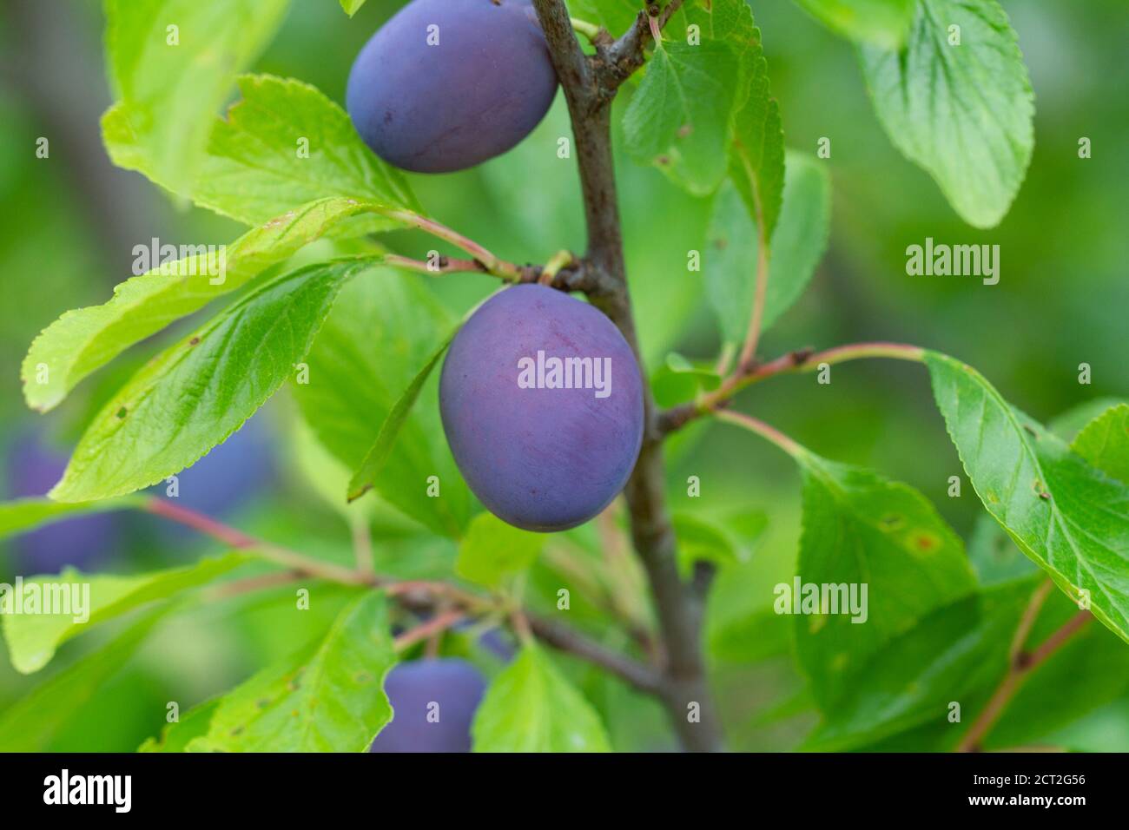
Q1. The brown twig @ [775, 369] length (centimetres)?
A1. about 5.2 cm

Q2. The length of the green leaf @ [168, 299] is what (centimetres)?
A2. about 5.9 cm

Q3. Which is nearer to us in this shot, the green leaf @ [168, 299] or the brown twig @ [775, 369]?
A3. the green leaf

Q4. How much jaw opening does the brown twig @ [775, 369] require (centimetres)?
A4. about 0.3 cm

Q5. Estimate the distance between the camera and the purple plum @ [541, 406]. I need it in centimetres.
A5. about 29.0 cm

